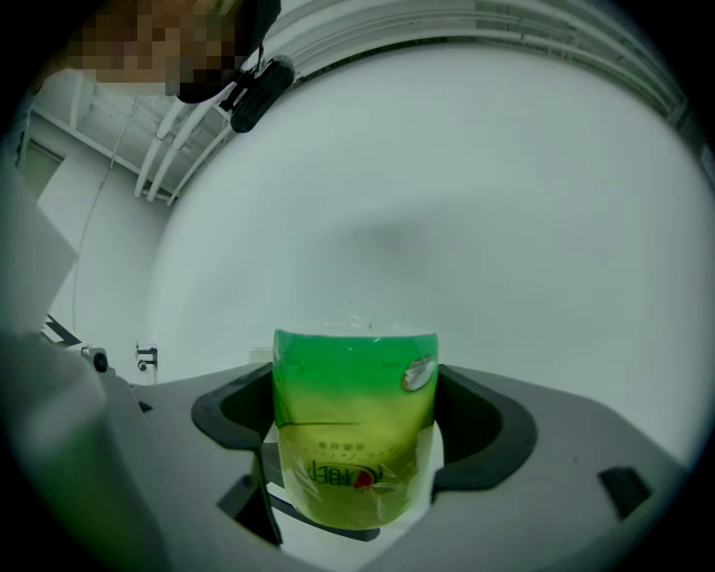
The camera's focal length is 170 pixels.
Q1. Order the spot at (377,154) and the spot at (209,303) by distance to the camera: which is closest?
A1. The spot at (377,154)

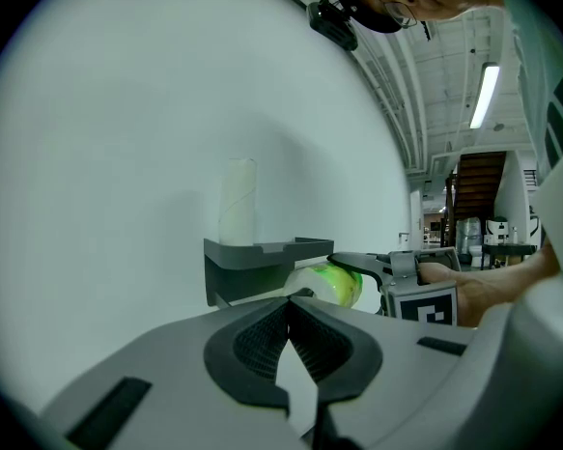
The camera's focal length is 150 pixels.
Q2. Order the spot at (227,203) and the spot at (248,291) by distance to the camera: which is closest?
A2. The spot at (227,203)

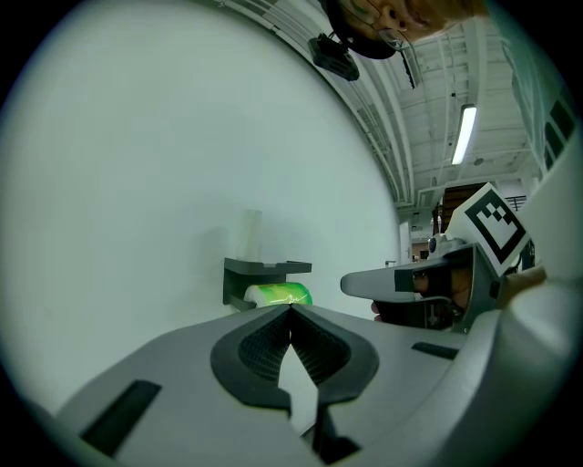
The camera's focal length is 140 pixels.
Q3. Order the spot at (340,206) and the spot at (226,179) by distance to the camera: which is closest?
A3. The spot at (226,179)

